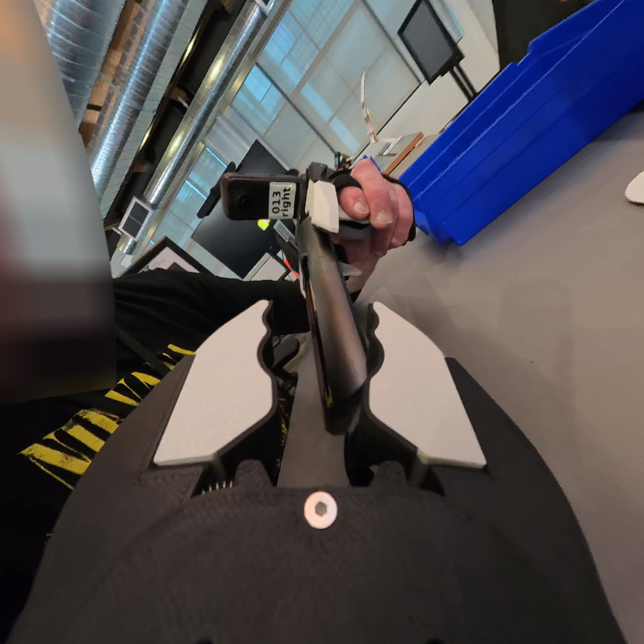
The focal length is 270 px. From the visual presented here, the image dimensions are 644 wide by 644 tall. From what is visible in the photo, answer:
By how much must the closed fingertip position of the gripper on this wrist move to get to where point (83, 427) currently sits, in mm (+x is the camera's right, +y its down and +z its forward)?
(-274, 130, 167)

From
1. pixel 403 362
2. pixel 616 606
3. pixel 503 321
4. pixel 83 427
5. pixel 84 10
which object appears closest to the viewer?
pixel 403 362

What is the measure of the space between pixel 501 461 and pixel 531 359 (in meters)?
0.196

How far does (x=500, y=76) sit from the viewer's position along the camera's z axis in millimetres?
439

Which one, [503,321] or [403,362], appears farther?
[503,321]

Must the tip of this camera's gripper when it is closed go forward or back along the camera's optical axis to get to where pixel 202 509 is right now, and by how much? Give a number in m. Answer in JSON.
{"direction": "back", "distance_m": 0.095}

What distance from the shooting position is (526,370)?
0.691 feet

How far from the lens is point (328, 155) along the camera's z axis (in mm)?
4527

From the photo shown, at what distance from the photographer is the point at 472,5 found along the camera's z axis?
355.5 centimetres

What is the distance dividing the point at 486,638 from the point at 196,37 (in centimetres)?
484.8

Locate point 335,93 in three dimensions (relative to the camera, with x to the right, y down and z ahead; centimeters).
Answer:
(20.5, -353.0, 417.9)

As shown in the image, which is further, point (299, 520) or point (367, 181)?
point (367, 181)

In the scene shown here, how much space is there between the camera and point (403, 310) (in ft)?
1.329

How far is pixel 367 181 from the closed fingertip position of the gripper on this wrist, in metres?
0.142

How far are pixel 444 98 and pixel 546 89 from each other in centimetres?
503.8

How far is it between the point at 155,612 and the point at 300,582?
0.067ft

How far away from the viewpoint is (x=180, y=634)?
3.7cm

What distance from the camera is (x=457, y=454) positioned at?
6.3 centimetres

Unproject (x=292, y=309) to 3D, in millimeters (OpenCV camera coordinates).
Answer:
(-58, -25, 535)

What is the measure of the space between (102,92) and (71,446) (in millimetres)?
4236

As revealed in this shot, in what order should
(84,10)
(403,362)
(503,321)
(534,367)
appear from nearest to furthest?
(403,362) < (534,367) < (503,321) < (84,10)

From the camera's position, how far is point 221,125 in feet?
13.885

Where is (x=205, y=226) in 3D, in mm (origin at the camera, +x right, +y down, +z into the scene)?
(-1682, -1381, 3909)

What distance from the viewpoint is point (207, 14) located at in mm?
3124

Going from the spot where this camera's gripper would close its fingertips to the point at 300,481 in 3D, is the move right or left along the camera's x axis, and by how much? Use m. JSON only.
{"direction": "left", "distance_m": 0.026}

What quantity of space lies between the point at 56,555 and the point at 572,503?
215 millimetres

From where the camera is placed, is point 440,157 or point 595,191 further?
point 440,157
